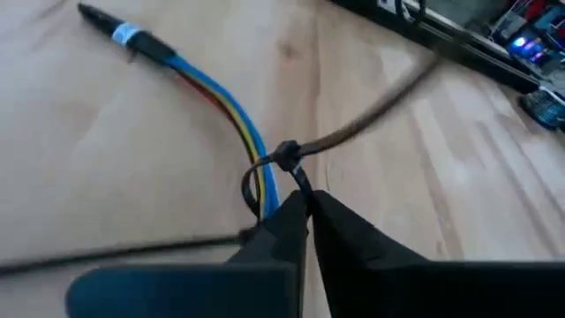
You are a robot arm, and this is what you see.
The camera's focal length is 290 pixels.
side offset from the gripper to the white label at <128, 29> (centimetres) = 10.8 to the left
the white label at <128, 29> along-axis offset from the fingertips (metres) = 0.103
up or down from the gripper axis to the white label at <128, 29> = up
